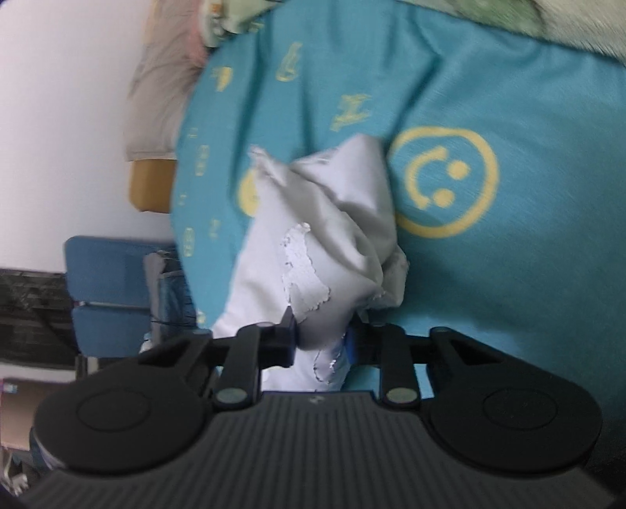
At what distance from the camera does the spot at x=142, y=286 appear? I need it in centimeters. 127.0 cm
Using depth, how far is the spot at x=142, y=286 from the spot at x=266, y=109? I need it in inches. 49.8 in
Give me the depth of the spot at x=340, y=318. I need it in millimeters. 117 mm
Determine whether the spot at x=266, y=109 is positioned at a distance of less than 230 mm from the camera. no
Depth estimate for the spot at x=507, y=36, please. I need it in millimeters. 123 mm
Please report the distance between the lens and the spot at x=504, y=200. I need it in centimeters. 13.0 cm
